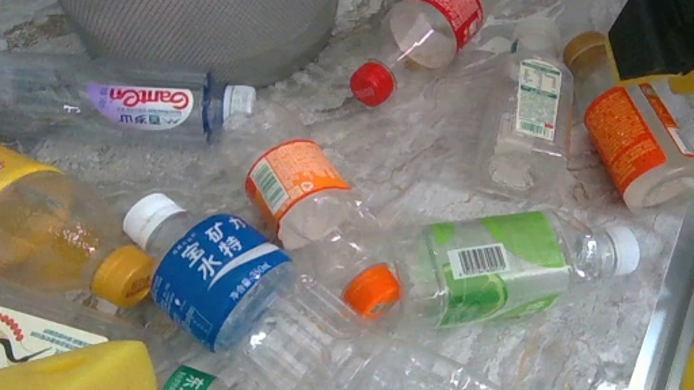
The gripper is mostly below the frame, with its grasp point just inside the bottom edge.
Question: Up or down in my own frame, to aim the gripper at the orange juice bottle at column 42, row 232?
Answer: down

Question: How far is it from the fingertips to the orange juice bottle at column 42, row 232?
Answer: 26.2 centimeters

